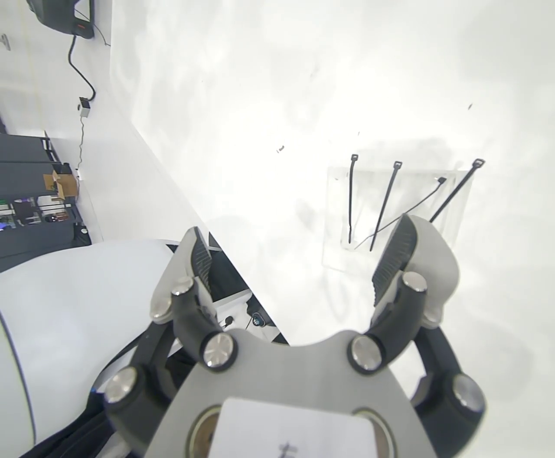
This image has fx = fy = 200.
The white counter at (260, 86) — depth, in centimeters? about 22.9 centimeters
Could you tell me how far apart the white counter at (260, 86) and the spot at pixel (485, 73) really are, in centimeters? about 20.4 centimeters
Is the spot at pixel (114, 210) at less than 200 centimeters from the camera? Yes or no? no
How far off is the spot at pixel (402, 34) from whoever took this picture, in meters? about 0.150 meters
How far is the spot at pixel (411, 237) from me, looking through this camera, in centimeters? about 8.7 centimeters
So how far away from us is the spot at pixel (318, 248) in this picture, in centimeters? about 23.1 centimeters
